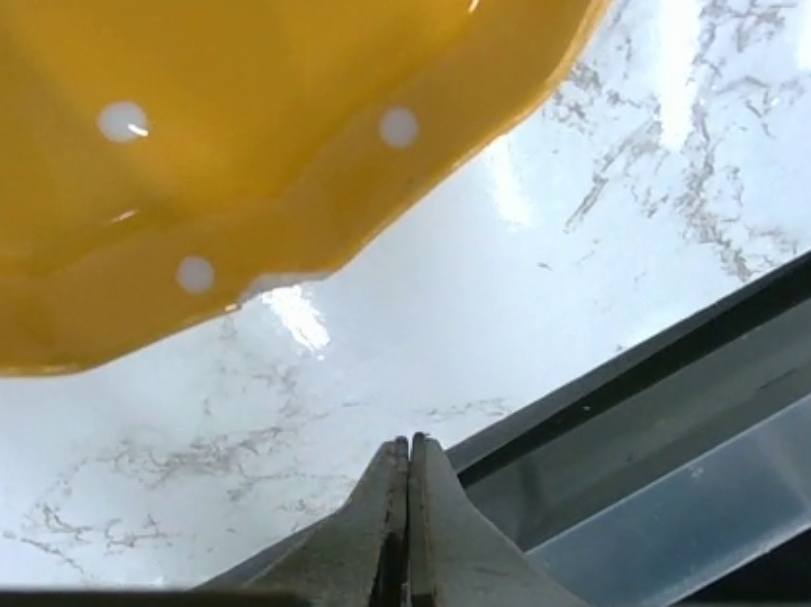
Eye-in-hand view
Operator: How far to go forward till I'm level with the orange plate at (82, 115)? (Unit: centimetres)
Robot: 2.0 centimetres
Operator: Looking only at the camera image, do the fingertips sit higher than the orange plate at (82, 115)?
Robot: No
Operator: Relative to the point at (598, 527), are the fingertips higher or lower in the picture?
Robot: Higher
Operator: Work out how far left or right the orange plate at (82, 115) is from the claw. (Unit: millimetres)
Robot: Left: 49 millimetres
